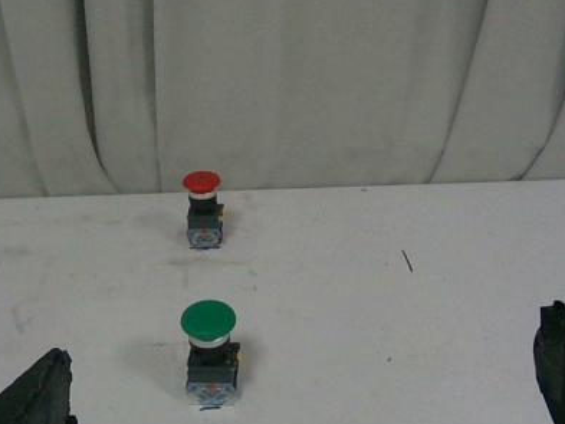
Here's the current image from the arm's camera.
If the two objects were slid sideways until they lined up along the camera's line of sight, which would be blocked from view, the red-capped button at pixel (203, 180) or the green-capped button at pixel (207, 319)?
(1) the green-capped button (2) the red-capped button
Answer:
2
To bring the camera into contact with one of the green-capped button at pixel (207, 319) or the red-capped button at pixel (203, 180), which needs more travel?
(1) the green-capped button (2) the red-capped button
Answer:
2
